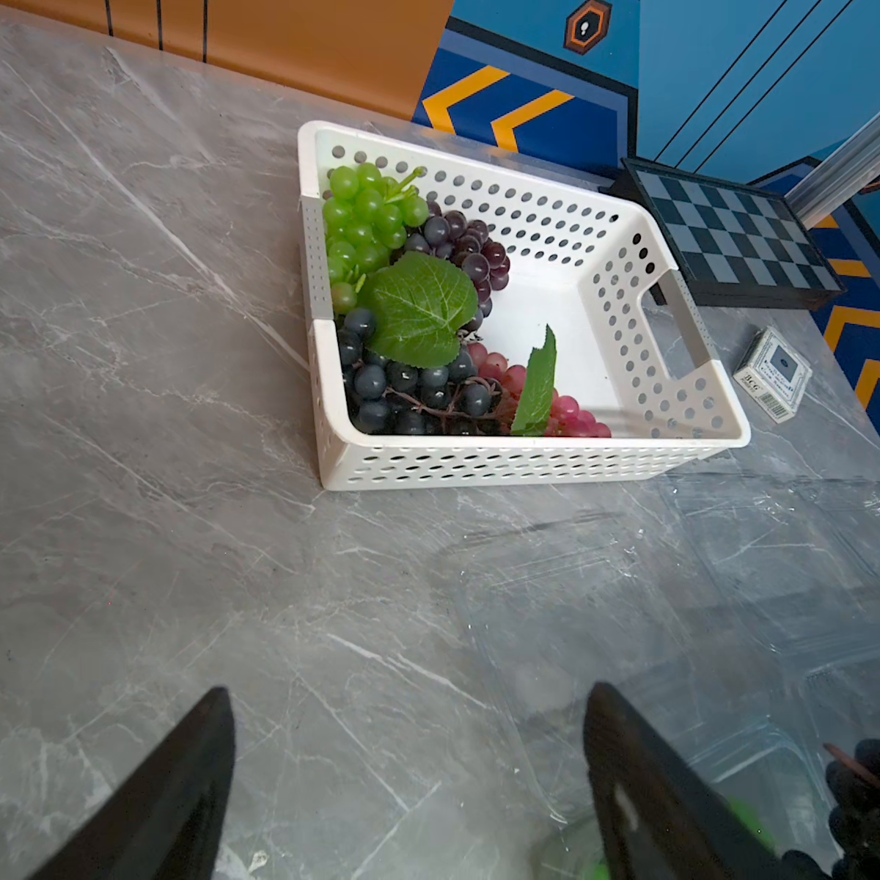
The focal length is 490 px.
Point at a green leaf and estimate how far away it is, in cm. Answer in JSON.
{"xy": [422, 301], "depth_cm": 29.6}
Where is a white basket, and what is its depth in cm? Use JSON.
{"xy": [584, 243], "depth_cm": 43.4}
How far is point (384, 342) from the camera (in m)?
0.28
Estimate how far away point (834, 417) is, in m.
0.55
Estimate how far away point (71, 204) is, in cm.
31.3
